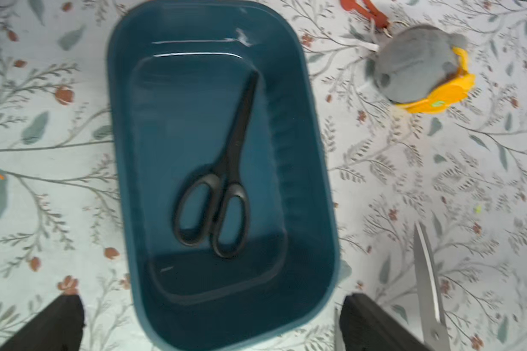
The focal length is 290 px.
Query: Operator check: the dark teal storage box at (313, 159) left or right of TCP?
[A] left
[B] right
Result: [B] right
Query: Teleop check — nudging the hand 330 mm forward, would it still be short of the dark teal storage box at (313, 159)?
[A] Yes
[B] No
Result: [B] No
